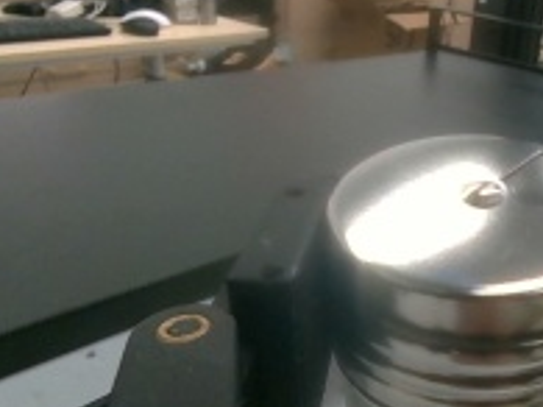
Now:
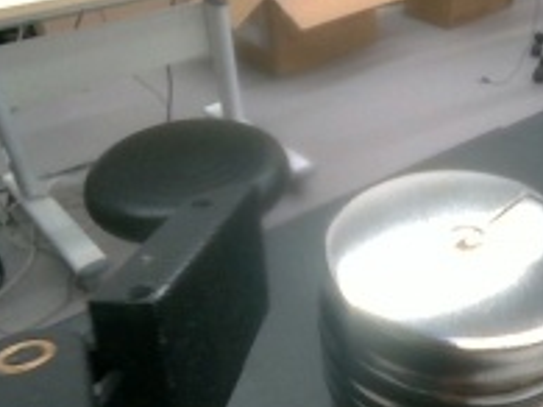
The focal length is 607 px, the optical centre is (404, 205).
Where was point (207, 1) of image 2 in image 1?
[148, 80]
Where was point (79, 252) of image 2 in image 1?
hidden
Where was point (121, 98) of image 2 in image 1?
hidden
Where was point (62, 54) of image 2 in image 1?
[5, 118]
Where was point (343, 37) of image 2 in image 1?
hidden
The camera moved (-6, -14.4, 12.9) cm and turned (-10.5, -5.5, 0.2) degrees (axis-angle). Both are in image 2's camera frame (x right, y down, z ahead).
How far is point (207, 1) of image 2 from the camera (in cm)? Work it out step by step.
Match in image 1: (148, 80)
Lens distortion: small
With the camera's turn undone = (148, 80) rotated by (10.5, 5.5, -0.2) degrees = (202, -34)
Shift in y = -34 - 1 = -35 px
Pixels from centre = -34 - 205 = -239 px
Depth = (focal length * move down - pixels from centre * move ahead) / shift = (607 * (-14.4) - (-239) * 12.9) / (-35) = (-8740.8 - (-3083.1)) / (-35) = -5657.7 / (-35) = 161.6 cm
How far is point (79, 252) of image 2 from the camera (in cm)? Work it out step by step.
Match in image 1: hidden, so can't triangulate
Depth: about 134.3 cm
